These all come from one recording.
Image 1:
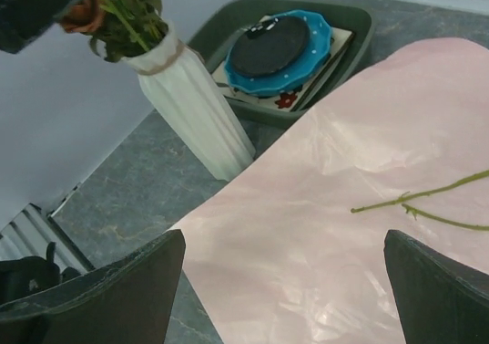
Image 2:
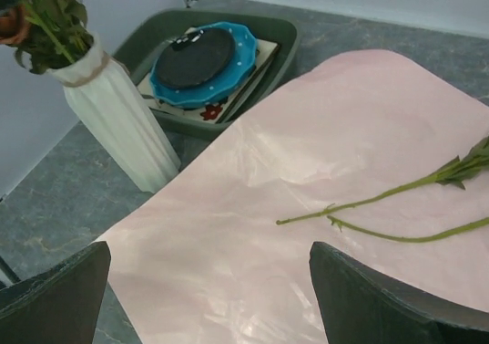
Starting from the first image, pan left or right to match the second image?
right

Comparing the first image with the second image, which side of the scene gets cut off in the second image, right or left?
left

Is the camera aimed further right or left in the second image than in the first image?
right

